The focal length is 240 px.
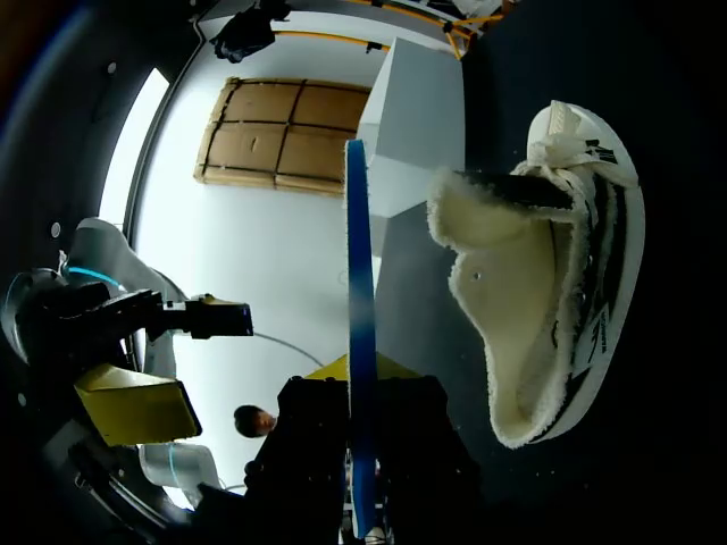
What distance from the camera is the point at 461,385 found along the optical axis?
255 mm

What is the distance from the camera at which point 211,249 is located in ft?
4.351

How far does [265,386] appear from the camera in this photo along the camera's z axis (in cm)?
144.6

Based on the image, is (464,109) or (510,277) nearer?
(510,277)

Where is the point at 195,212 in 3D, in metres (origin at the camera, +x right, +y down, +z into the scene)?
(-1.129, -0.380, 1.284)

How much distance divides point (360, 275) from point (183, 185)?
5.954 ft

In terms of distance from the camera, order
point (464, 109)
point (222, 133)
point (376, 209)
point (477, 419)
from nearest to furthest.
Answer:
point (477, 419)
point (464, 109)
point (376, 209)
point (222, 133)

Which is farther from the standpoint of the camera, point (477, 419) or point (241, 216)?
point (241, 216)

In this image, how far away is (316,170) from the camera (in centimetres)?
129.8

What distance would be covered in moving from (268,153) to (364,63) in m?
1.007

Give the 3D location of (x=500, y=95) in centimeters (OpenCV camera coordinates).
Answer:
(18.5, -23.9, 22.5)

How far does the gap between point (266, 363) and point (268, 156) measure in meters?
1.331

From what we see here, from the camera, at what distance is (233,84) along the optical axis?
43.87 inches

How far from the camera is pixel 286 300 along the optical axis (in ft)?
4.731

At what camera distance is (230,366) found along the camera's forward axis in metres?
1.373

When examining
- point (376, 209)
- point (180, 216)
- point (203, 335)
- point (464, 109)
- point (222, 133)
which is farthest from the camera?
point (180, 216)

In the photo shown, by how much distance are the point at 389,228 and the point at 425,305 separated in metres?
0.335

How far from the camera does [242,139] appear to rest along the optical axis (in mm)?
1195

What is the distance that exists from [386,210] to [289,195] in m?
0.999

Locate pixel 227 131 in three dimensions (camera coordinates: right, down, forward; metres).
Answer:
(-0.877, -0.886, 1.162)

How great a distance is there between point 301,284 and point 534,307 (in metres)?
1.408

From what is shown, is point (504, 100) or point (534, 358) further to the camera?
point (504, 100)

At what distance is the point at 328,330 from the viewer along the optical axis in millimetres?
1512
